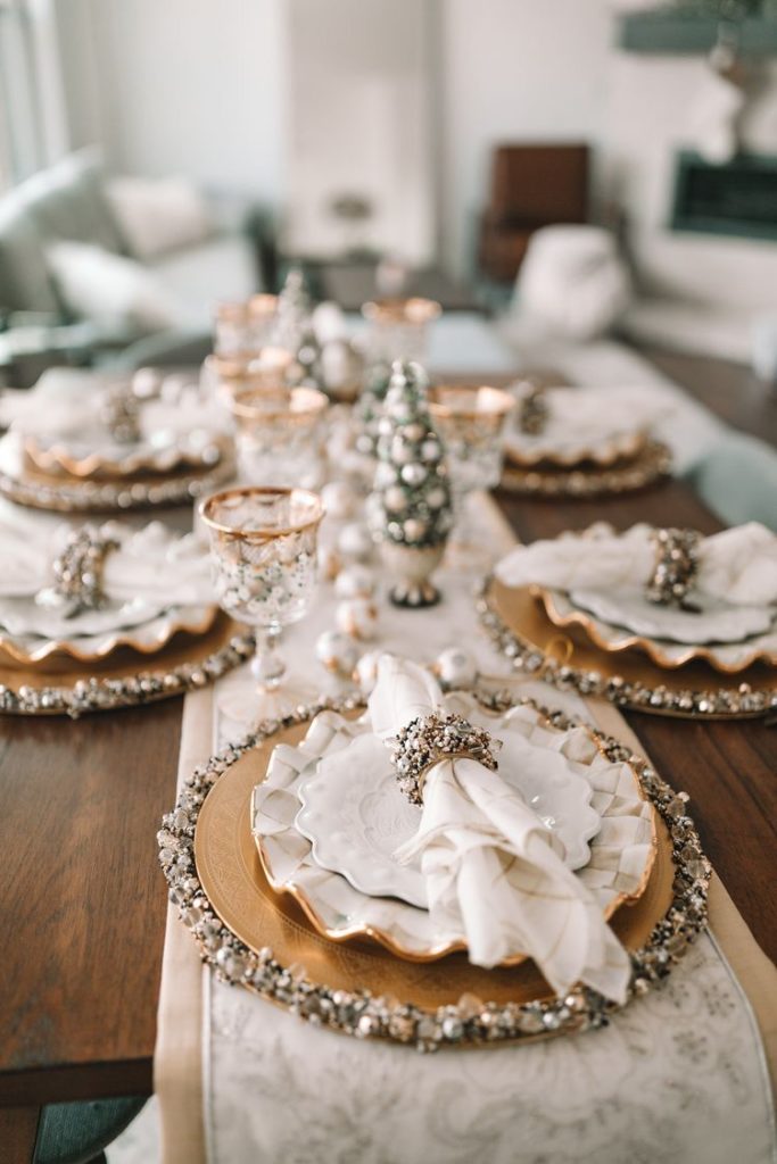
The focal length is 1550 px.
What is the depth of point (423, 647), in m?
1.354
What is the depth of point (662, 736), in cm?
121.5
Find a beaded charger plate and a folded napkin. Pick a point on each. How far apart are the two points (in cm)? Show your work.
Beaded charger plate: at (386, 979), depth ≈ 93.9 cm
Folded napkin: at (496, 858), depth ≈ 95.5 cm
Offset across the image ≈ 9.8 cm
Depth offset = 95.5 - 93.9 = 1.6 cm
Straight-line distance = √(offset across the image² + depth offset²) = √(9.8² + 1.6²) = 9.9 cm
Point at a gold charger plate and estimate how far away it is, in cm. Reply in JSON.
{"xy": [355, 957], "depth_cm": 95.4}
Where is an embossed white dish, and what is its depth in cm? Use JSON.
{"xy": [413, 922], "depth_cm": 95.5}
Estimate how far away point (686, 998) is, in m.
0.948
